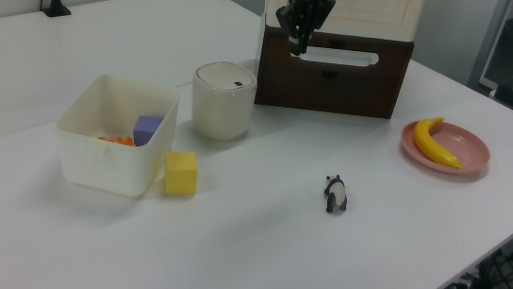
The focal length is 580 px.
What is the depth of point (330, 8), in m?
1.023
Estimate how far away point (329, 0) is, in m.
1.022
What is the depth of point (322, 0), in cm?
98.5
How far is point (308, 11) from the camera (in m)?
0.976
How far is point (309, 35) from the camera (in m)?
1.030
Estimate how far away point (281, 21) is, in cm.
98.2
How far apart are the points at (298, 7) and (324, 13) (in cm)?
8.0
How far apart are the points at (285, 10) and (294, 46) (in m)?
0.085
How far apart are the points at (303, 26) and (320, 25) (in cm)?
5.1
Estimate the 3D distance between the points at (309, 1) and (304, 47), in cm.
9.7
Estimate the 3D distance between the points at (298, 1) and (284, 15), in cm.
3.3
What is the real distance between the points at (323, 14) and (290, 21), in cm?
8.8
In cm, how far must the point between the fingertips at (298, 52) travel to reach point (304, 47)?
1.4
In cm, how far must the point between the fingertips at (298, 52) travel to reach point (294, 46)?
2.7
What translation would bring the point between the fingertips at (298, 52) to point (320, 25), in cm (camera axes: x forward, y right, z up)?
-2.1, 3.6, 4.6
